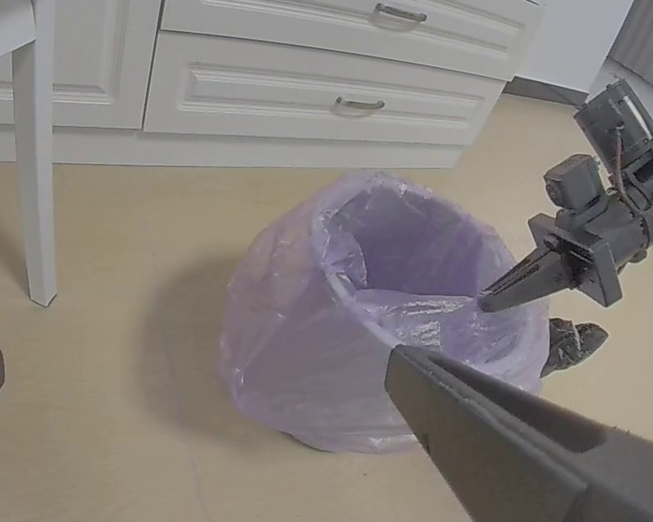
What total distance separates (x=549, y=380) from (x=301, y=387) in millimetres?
557

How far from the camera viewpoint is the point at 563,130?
1.82 m

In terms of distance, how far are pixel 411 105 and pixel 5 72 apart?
75.4cm

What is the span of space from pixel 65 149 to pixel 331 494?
62.4cm

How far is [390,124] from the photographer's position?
871 mm

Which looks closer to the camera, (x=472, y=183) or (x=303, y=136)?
(x=303, y=136)

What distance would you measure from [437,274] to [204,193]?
16.35 inches

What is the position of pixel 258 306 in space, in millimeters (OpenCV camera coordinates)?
(-57, 40, 374)

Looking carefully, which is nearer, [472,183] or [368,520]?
[368,520]

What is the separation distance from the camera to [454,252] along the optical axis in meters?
0.48

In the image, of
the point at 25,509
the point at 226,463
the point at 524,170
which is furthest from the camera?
the point at 524,170

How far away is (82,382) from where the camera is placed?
426mm

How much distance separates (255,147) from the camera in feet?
2.52

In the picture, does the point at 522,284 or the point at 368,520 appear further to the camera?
the point at 368,520

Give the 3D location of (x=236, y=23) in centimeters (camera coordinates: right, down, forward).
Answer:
(-11.8, -34.3, 54.5)

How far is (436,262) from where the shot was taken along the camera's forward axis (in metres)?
0.49

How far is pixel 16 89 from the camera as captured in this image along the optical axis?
0.25 m

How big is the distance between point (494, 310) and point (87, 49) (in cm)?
57.6

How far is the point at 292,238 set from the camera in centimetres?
37.7

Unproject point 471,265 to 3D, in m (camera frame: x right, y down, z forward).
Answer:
(0.151, 0.008, 0.460)

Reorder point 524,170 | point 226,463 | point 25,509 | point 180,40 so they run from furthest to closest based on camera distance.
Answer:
point 524,170 → point 180,40 → point 226,463 → point 25,509

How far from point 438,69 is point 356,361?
2.219 ft

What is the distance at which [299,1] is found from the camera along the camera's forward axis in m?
0.56
